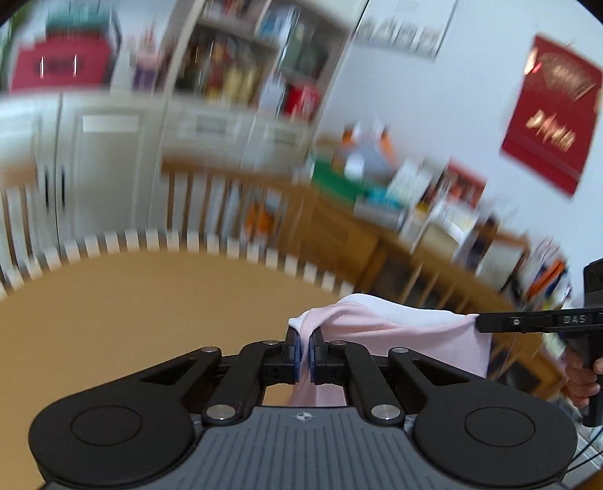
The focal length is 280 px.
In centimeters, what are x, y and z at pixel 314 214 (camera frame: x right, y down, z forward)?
(4.7, -19.0, 104.6)

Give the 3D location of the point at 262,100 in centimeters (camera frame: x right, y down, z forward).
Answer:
(-18.0, -76.1, 113.6)

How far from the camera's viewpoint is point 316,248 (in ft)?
3.489

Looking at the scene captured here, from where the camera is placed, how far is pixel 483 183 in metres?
0.802

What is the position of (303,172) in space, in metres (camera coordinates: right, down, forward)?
(0.010, -0.394, 1.149)

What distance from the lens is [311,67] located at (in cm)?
122.6

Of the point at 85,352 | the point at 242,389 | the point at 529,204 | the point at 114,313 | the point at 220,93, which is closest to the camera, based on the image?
the point at 242,389

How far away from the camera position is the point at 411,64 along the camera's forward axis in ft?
3.276

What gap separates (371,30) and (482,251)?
1218mm

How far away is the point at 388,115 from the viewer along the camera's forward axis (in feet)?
3.781

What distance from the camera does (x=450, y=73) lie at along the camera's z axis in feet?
2.931

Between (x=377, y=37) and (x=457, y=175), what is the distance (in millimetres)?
883

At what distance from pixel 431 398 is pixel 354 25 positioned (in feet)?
5.498

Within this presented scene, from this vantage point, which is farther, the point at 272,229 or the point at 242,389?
the point at 272,229

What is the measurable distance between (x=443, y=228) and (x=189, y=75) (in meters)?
1.131

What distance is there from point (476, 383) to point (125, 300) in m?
0.403

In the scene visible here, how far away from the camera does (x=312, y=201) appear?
1.037m

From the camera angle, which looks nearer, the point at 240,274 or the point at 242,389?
the point at 242,389

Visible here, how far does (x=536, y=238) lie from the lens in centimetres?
82.1

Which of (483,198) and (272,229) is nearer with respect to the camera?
(483,198)

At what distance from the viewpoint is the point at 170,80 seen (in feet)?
2.648

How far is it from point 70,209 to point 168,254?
0.734 metres

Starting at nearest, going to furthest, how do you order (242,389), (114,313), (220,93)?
(242,389)
(114,313)
(220,93)
